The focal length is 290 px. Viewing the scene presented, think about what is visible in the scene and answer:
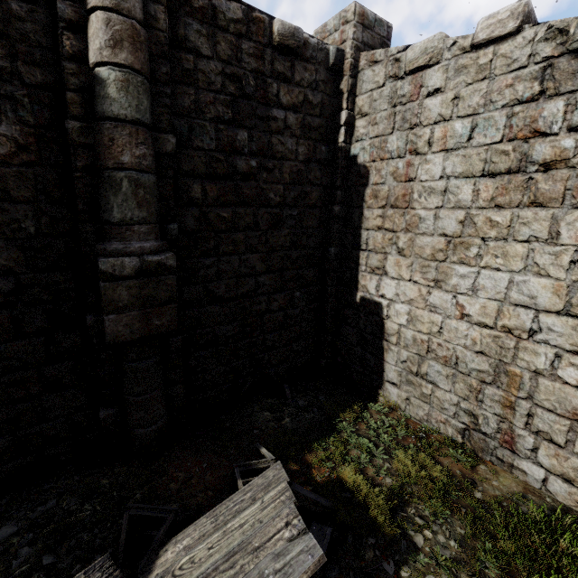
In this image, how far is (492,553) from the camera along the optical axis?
3393 mm

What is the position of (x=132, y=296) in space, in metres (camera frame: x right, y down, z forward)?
(-2.26, 0.11, 4.16)

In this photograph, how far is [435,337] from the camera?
18.0 feet

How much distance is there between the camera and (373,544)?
364 centimetres

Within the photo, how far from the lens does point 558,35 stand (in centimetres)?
375

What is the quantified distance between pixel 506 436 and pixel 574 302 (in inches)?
94.9

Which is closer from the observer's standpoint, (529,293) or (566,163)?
(566,163)

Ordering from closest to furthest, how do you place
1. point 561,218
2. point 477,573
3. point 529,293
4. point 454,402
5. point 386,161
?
point 477,573
point 561,218
point 529,293
point 454,402
point 386,161

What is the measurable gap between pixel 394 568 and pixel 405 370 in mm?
3384

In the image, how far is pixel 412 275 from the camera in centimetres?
571

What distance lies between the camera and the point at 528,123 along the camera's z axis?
13.4 feet

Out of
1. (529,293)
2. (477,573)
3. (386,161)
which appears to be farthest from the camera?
(386,161)

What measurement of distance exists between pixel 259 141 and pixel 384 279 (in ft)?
12.5

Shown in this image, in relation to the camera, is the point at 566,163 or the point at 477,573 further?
the point at 566,163

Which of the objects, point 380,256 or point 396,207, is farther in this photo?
point 380,256

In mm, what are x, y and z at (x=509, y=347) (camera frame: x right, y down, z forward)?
(3456, 912, 4523)

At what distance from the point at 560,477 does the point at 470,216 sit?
410 cm

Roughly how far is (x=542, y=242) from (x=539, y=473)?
138 inches

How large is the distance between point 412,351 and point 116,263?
217 inches

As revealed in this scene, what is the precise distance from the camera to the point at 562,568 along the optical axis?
3240 millimetres

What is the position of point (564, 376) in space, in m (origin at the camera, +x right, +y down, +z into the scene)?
(3.85, 1.22, 4.04)

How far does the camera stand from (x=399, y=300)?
6.00 metres

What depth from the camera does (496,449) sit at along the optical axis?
487 centimetres
